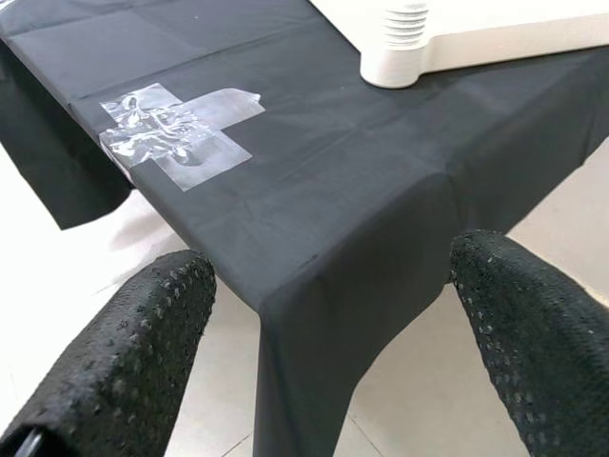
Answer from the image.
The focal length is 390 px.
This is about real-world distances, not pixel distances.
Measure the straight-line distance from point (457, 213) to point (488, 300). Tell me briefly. Roughly 212 mm.
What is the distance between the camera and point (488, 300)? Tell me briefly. Looks like 85 mm.
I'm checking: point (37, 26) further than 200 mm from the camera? yep
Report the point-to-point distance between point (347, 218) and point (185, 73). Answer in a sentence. I get 224 mm.
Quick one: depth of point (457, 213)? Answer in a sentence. Point (457, 213) sits about 283 mm away.
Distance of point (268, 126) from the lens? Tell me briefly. Depth: 289 mm.
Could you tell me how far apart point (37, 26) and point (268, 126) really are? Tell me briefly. 356 mm
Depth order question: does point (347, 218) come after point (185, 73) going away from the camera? nope
